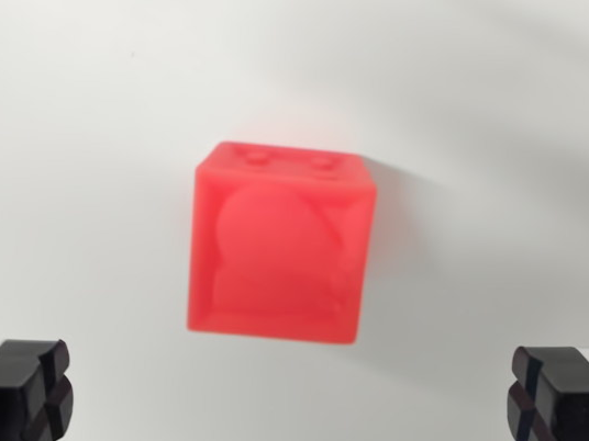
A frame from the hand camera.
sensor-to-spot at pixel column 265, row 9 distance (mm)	197
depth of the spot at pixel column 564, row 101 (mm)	206
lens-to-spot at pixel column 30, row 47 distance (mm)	202
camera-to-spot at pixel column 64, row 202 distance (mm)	219
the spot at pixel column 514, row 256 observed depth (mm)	224
